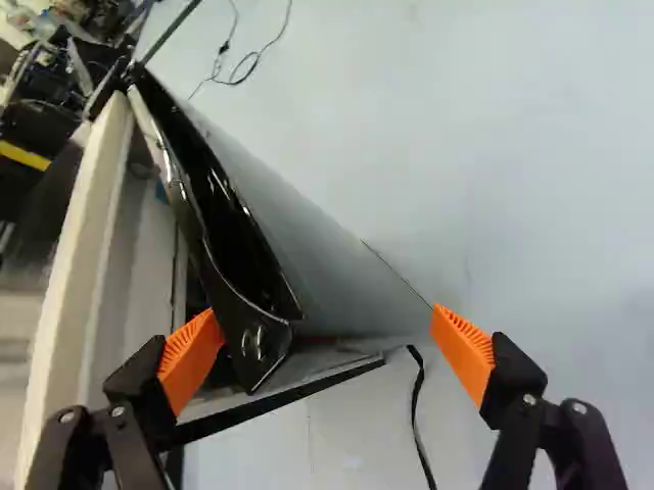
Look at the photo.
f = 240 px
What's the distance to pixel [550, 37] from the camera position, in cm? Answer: 81 cm
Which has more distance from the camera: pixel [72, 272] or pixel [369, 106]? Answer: pixel [369, 106]
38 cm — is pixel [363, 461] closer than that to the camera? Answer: no
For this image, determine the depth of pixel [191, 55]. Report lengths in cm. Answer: 251 cm
